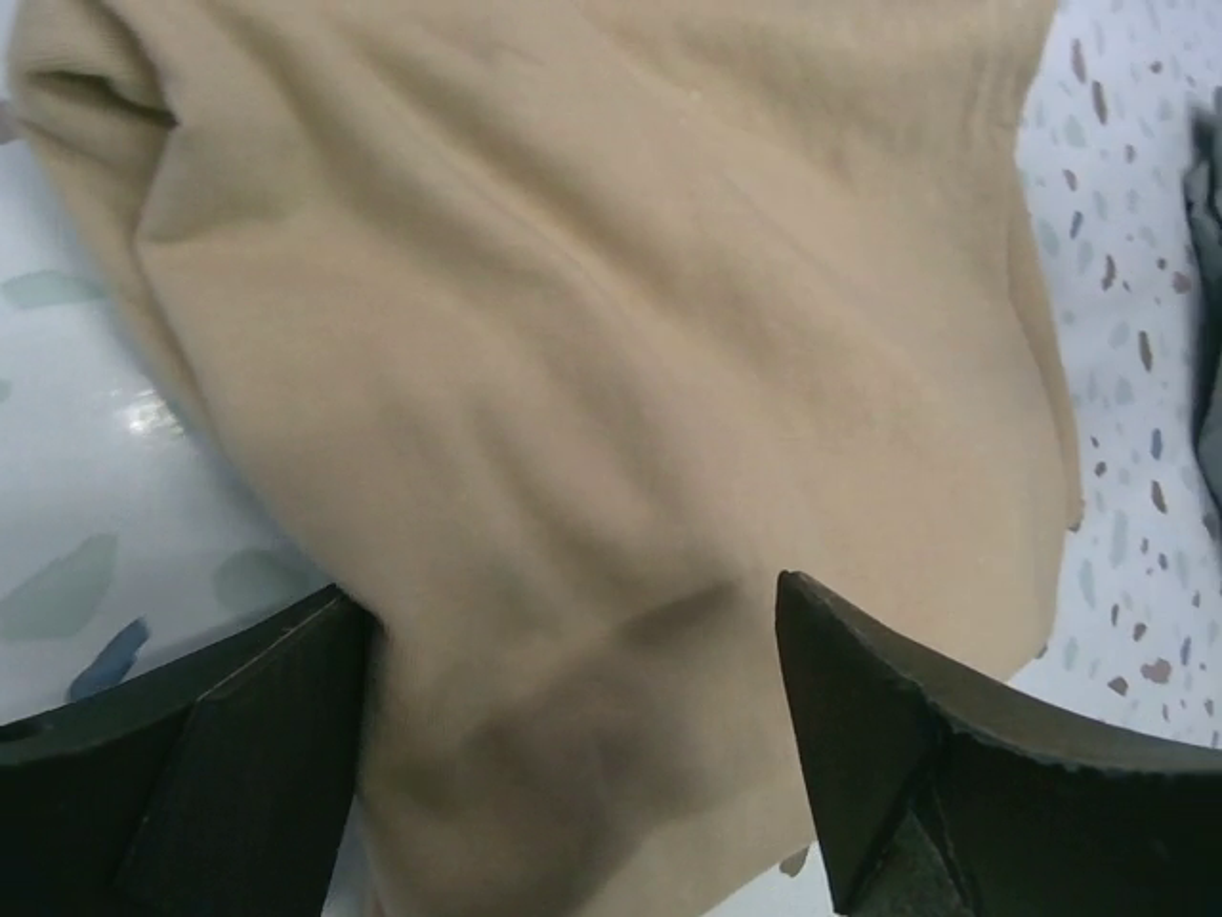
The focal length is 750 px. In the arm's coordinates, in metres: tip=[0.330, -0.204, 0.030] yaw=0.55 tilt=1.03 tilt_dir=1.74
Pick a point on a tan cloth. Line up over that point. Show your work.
Tan cloth: pixel (587, 314)
Spot straight below the gripper: (559, 584)
Offset right in the picture ~ 0.001 m
Offset up in the picture ~ 0.056 m
Picture right, in the arm's axes = (cos(yaw), sin(yaw)) = (cos(0.55), sin(0.55)) = (0.853, 0.523)
Picture up, in the arm's axes = (-sin(yaw), cos(yaw)) = (-0.523, 0.853)
Move = offset right * picture right + offset up * picture up = 0.001 * (0.853, 0.523) + 0.056 * (-0.523, 0.853) = (-0.028, 0.048) m
Goal = tip + move = (0.330, -0.204) + (-0.028, 0.048) = (0.302, -0.156) m
Length of the move = sqrt((-0.028)**2 + 0.048**2) = 0.056 m
Lined up already (within 0.02 m)? 0.056 >= 0.02, so no
